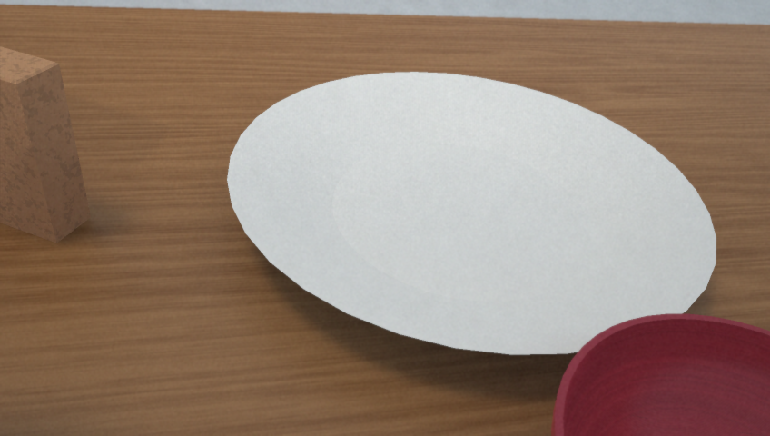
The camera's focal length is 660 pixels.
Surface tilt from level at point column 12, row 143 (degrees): 90
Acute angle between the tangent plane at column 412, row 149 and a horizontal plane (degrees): 0
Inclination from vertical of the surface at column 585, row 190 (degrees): 70
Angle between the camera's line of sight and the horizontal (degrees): 37
